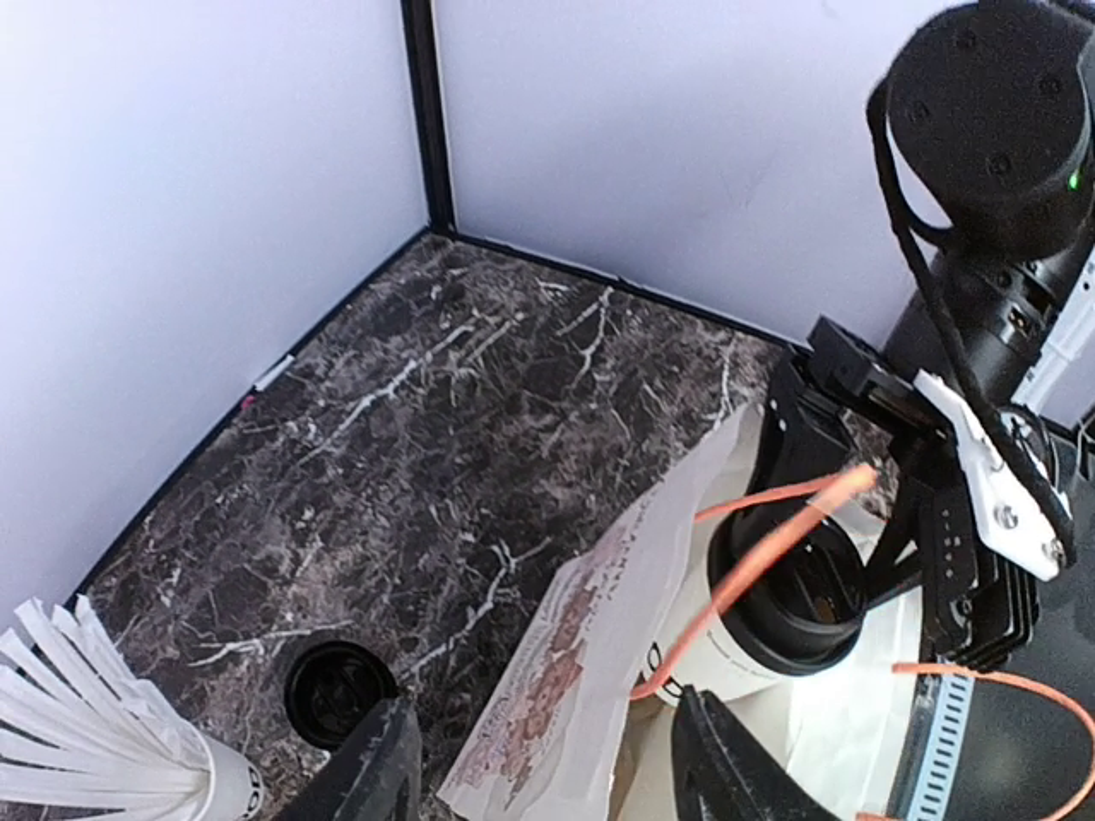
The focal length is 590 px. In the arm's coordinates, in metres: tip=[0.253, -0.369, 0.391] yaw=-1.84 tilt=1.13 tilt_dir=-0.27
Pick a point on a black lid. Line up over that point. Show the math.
Black lid: pixel (336, 683)
Spot straight below the gripper: (548, 806)
Error right in the image ≈ -0.166 m
Error up in the image ≈ 0.090 m
Image right, in the arm's axes = (cos(yaw), sin(yaw)) = (cos(-1.84), sin(-1.84)) = (-0.266, -0.964)
Image up, in the arm's axes = (-sin(yaw), cos(yaw)) = (0.964, -0.266)
Move = error right * image right + error up * image up = -0.166 * (-0.266, -0.964) + 0.090 * (0.964, -0.266) = (0.131, 0.136) m
Target = tip + move = (0.253, -0.369) + (0.131, 0.136) = (0.384, -0.233) m
Length of the move = sqrt(0.131^2 + 0.136^2) = 0.189 m
Lined up to begin with (within 0.02 m)? 0.189 >= 0.02, so no
